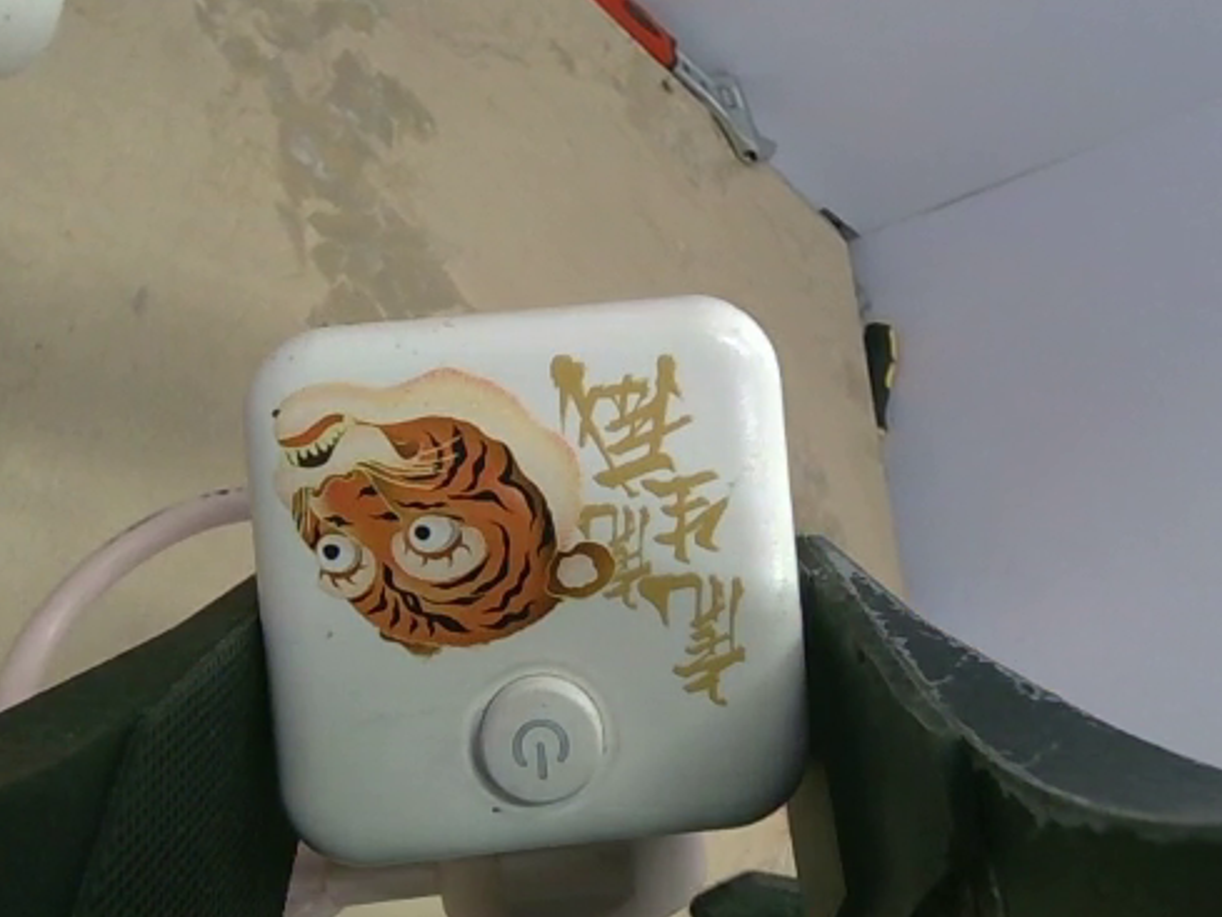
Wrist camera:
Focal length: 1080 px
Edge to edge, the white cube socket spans fifty-three millimetres.
